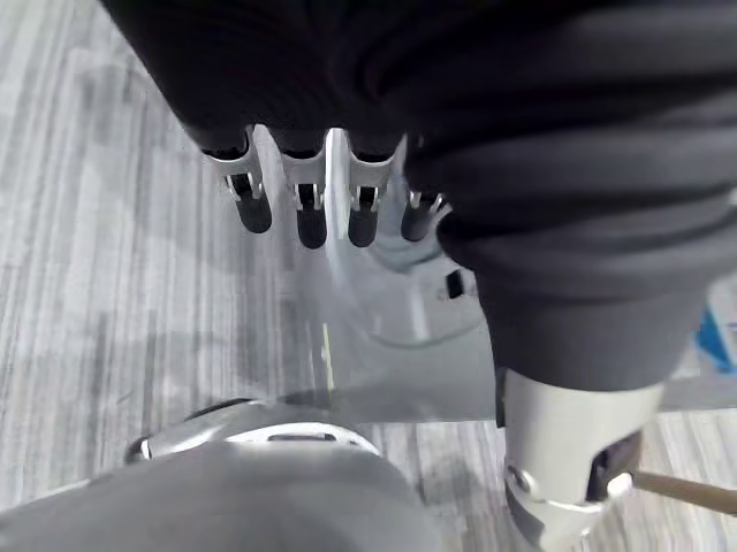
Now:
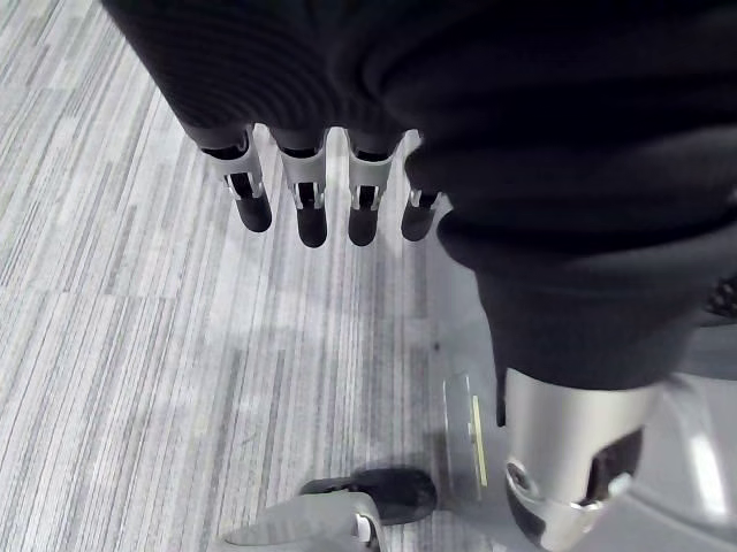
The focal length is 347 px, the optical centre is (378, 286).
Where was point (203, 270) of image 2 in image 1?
[54, 233]
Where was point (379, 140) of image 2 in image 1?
on the gripper
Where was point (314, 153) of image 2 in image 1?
on the gripper
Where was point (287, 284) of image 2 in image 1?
[157, 245]
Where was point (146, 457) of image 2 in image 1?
[8, 428]
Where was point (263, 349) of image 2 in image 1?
[132, 309]
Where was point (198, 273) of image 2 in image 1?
[48, 236]
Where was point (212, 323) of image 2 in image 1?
[71, 288]
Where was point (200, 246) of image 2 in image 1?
[48, 208]
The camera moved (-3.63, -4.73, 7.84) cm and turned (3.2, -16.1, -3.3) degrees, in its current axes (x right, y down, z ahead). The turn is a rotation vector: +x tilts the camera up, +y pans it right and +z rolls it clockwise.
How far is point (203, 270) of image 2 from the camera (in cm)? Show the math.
Match in image 1: (54, 233)
Lens distortion: small
Corrected for the turn = (54, 233) rotated by (-3.2, 16.1, 3.3) degrees = (205, 248)
Parallax in y = 248 - 270 = -22 px
Pixels from centre = 248 - 286 = -38 px
Depth = (focal length * move down - pixels from centre * move ahead) / parallax = (347 * (-4.73) - (-38) * 7.84) / (-22) = (-1641.31 - (-297.92)) / (-22) = -1343.39 / (-22) = 61.1 cm
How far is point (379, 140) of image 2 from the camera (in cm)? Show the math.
Match in image 1: it moves with the camera, so can't triangulate
Estimated depth ≈ 10.1 cm
